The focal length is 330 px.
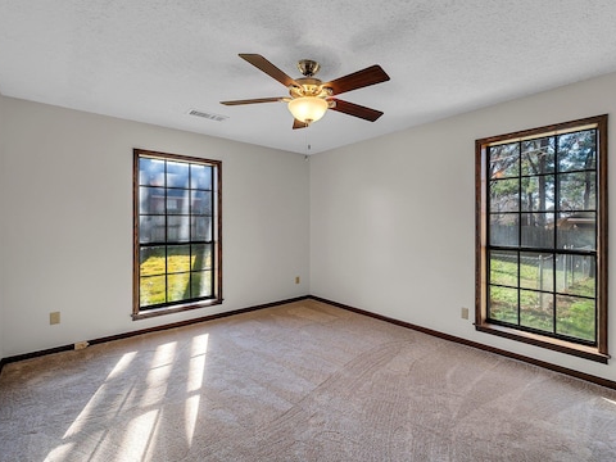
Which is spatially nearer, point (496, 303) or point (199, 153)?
point (496, 303)

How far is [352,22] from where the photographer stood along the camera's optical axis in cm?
193

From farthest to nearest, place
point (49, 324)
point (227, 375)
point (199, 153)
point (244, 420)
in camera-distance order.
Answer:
point (199, 153) > point (49, 324) > point (227, 375) > point (244, 420)

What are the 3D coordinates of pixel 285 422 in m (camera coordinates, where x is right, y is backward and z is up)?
(-0.14, -2.21, -1.29)

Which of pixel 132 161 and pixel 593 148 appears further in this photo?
pixel 132 161

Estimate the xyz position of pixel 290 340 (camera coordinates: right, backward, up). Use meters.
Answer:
(-0.18, -3.71, -1.24)

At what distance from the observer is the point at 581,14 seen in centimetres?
178

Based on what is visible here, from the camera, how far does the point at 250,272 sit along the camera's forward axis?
4.96m

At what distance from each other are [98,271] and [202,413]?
7.42ft

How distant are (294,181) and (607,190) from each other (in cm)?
400

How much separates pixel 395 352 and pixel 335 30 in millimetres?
2908

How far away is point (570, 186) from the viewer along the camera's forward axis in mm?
2762

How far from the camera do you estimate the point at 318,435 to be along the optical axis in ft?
6.78

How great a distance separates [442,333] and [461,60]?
2.80m

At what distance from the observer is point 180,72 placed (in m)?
2.68

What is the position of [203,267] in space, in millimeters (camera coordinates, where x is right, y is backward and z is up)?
(-1415, -4618, -504)

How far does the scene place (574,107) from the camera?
2636 mm

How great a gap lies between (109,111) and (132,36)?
68.2 inches

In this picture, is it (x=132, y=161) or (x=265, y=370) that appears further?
(x=132, y=161)

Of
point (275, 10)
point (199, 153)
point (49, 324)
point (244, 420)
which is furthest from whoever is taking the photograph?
point (199, 153)

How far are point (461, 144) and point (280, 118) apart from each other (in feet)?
6.65

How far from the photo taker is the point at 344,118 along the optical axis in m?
3.65

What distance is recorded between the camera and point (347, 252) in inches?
195
